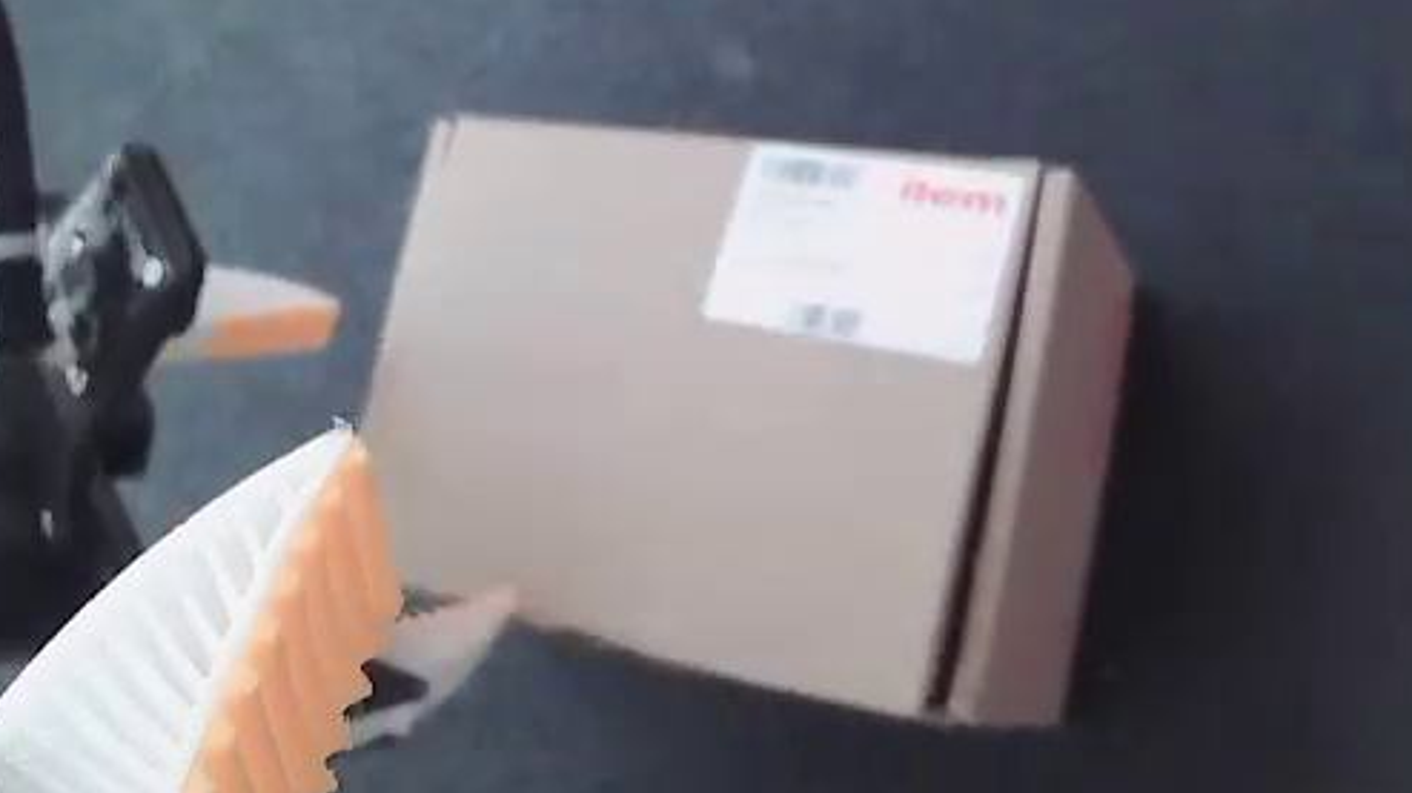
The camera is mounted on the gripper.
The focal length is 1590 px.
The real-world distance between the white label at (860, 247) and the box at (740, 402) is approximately 4 centimeters.
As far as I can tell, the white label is 36 centimeters from the camera.
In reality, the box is 12 centimeters wide.
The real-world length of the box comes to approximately 19 centimeters.
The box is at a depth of 36 centimeters.
